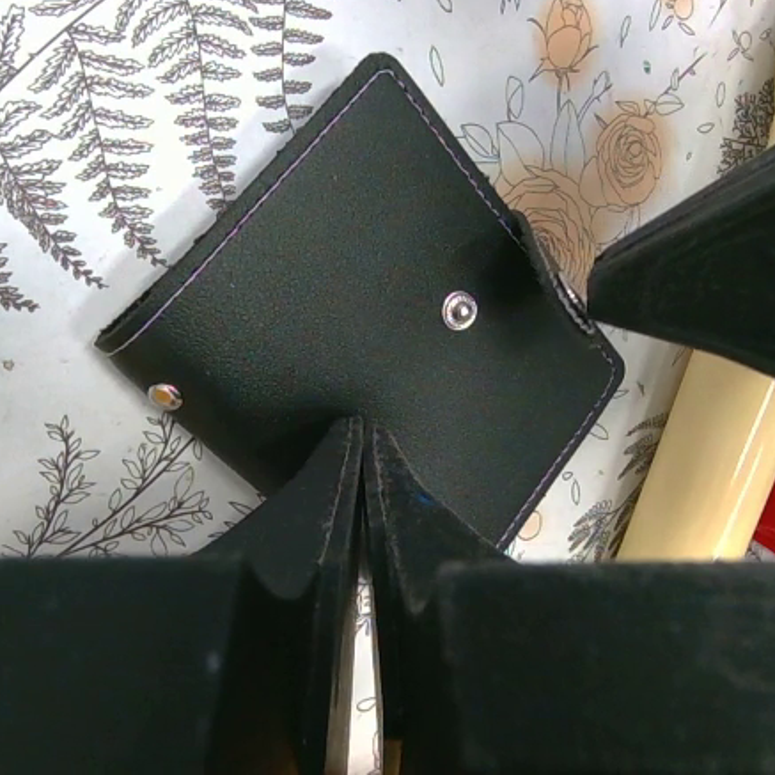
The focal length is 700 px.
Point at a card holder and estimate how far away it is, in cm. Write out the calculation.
Pixel: (369, 282)
Edge pixels: (258, 486), (514, 219)
Size in the image = sqrt((514 - 258)^2 + (486 - 219)^2) = 370 px
Real size ≈ 8.2 cm
Depth = focal length * real size / size in the image = 700 * 8.2 / 370 = 15.5 cm
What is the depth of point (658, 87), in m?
0.200
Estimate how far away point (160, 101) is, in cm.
13.5
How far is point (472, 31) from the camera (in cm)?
16.7
